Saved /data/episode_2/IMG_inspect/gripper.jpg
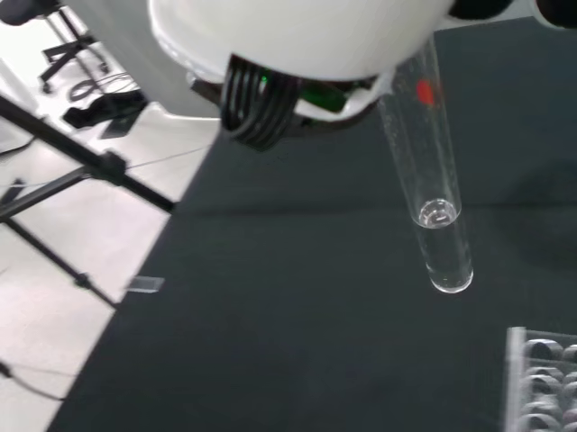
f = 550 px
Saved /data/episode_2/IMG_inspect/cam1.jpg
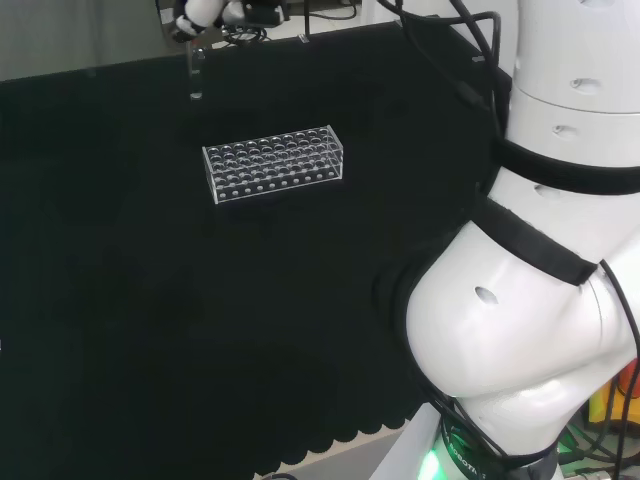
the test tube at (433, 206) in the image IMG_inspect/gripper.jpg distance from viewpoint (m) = 0.293
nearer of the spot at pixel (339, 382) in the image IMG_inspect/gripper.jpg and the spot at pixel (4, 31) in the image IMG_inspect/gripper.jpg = spot at pixel (339, 382) in the image IMG_inspect/gripper.jpg
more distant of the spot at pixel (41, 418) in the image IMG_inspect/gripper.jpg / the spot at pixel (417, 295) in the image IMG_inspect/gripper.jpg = spot at pixel (41, 418) in the image IMG_inspect/gripper.jpg
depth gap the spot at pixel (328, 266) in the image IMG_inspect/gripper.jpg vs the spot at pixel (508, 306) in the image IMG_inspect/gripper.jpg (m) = 0.091
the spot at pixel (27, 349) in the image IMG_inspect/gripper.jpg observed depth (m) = 1.751
